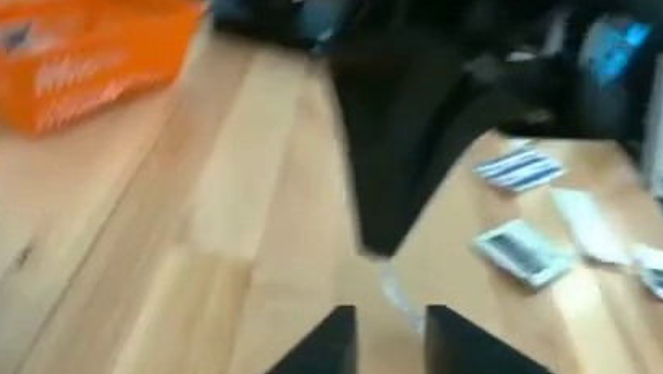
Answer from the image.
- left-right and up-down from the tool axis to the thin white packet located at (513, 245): right: 10 cm, then down: 7 cm
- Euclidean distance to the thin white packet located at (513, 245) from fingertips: 26 cm
